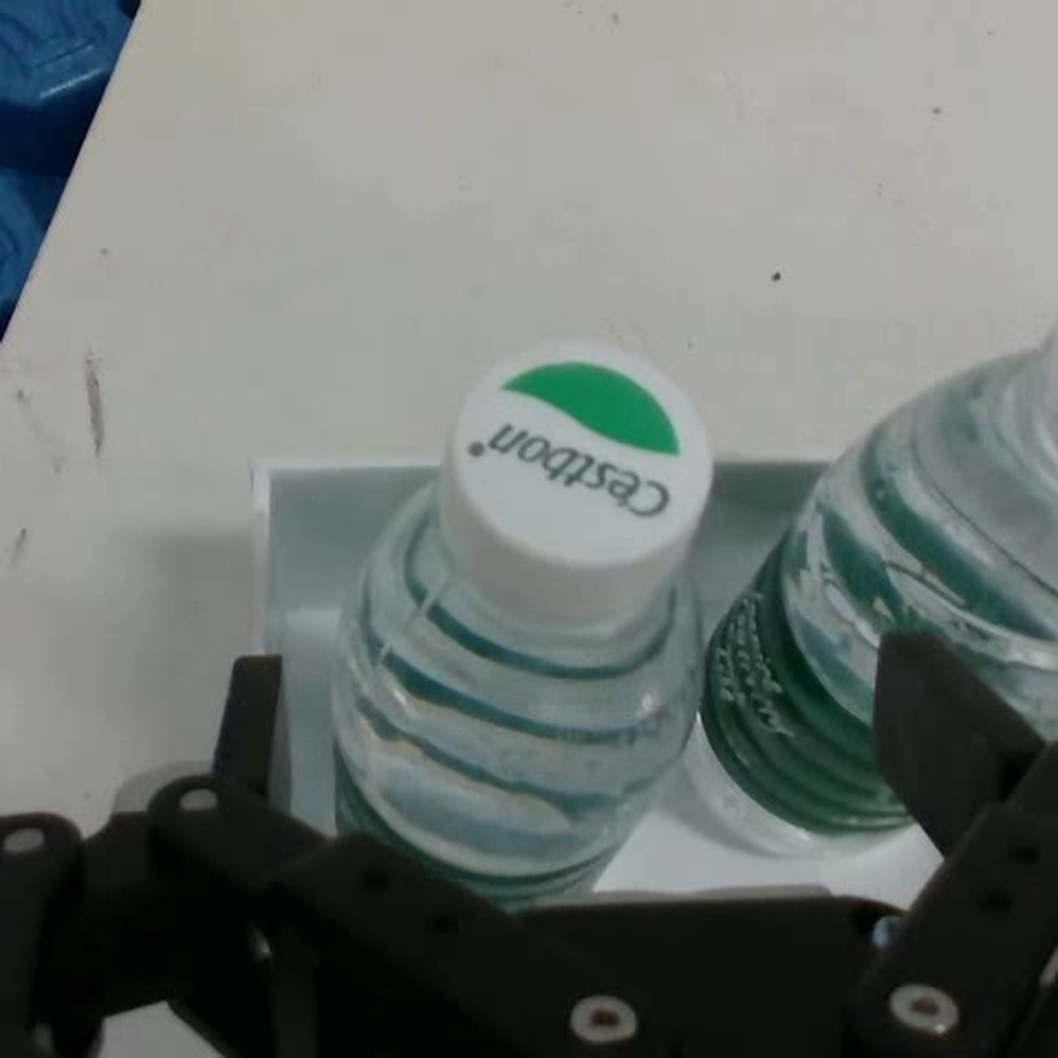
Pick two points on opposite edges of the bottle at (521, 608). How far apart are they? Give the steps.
Physical span: about 5.2 cm
Edges: (377, 543), (698, 689)
Apparent span = sqrt((698 - 377)^2 + (689 - 543)^2) = 353 px
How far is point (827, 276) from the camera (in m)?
0.42
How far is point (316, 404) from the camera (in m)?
0.39
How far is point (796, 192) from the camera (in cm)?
43.2
